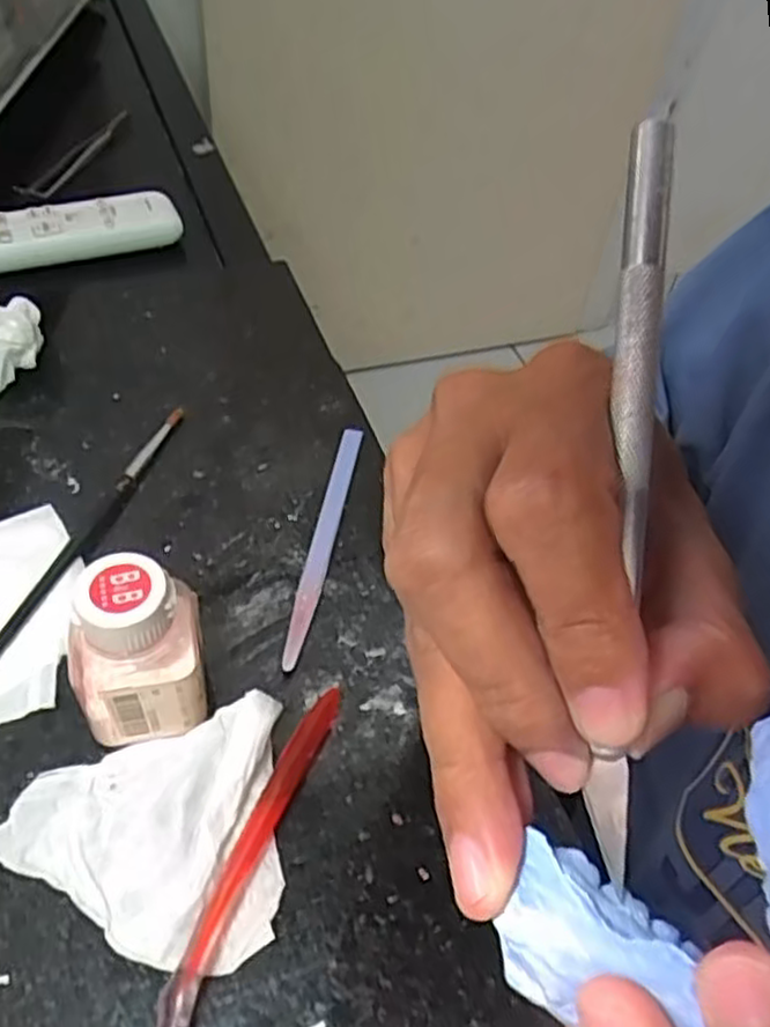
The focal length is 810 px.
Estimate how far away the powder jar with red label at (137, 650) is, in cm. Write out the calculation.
Edge pixels: (130, 552), (130, 745)
True span across the line of sight ~ 6.6 cm
Span in pixels = 745 - 552 = 193 px
Distance = focal length * true span / span in pixels = 810 * 6.6 / 193 = 27.7 cm
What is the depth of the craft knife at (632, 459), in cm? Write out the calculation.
Edge pixels: (651, 115), (603, 861)
True span across the line of sight ~ 13.5 cm
Span in pixels = sqrt((651 - 603)**2 + (861 - 115)**2) = 748 px
Distance = focal length * true span / span in pixels = 810 * 13.5 / 748 = 14.6 cm
